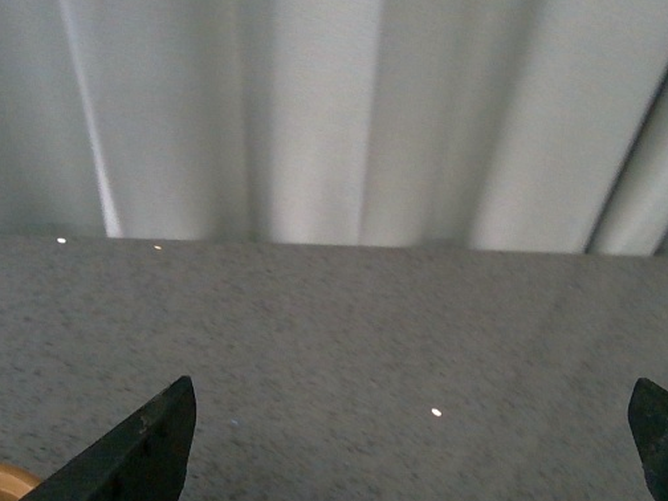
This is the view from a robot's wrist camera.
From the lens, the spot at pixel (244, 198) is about 19 in away.
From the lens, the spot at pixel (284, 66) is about 16 in away.
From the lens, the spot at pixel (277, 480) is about 12 in away.
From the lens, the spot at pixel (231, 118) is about 17 in away.
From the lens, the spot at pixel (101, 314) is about 16 in away.
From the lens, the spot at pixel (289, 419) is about 14 in away.
